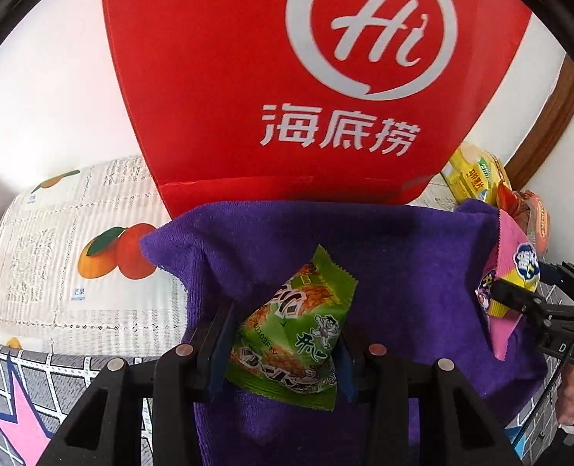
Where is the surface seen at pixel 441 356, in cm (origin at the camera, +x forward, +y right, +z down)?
(14.3, 12.5, 9.7)

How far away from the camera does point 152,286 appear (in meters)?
0.146

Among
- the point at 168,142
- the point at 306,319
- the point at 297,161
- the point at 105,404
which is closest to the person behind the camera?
the point at 105,404

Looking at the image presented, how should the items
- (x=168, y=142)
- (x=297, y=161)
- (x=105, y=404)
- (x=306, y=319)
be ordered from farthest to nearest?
1. (x=297, y=161)
2. (x=168, y=142)
3. (x=306, y=319)
4. (x=105, y=404)

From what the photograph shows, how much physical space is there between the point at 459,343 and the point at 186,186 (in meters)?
0.246

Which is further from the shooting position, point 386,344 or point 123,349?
point 386,344

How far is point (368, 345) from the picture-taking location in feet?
0.252

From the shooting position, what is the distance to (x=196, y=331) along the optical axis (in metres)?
0.084

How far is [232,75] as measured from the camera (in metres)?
0.084

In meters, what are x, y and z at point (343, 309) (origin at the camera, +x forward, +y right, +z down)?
(0.082, 0.021, 0.028)

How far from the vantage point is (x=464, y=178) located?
238 mm

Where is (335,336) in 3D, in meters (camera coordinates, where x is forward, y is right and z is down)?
(0.083, 0.018, 0.039)

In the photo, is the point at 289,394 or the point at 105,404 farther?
the point at 289,394

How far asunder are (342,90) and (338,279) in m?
0.088

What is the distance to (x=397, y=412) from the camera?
0.045 meters

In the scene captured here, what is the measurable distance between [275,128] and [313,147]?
26 millimetres

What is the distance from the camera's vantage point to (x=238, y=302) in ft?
0.460

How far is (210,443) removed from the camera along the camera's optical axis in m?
0.075

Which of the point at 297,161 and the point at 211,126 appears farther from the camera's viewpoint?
the point at 297,161

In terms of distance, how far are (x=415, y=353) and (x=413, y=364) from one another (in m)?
0.101

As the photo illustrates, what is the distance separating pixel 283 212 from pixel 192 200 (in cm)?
6.0

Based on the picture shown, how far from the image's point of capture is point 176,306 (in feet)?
0.465

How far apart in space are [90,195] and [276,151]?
198 millimetres
